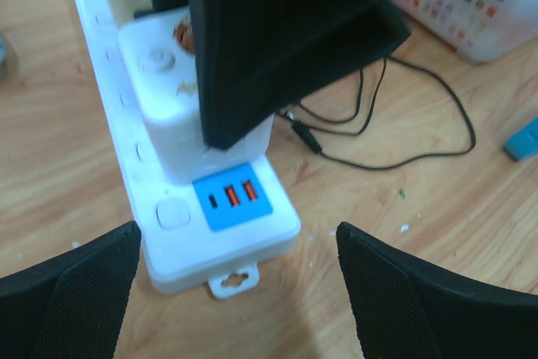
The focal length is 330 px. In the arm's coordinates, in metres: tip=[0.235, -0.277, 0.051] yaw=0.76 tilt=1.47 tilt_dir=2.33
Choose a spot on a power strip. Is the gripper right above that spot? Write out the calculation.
Power strip: pixel (194, 255)
Going straight down, the gripper lands at: (236, 237)
Offset right in the image ≈ -0.018 m
Offset up in the image ≈ -0.009 m
Image right, in the arm's axes = (cos(yaw), sin(yaw)) = (cos(0.76), sin(0.76)) = (0.725, 0.689)
Image up, in the arm's axes = (-sin(yaw), cos(yaw)) = (-0.689, 0.725)
Move = offset right × image right + offset up × image up = -0.018 × (0.725, 0.689) + (-0.009) × (-0.689, 0.725) = (-0.007, -0.019) m
New position = tip + move = (0.235, -0.277) + (-0.007, -0.019) = (0.228, -0.296) m
Length of the move = √((-0.007)² + (-0.019)²) = 0.02025 m
Lined up (within 0.02 m)? 0.02025 ≥ 0.02, so no
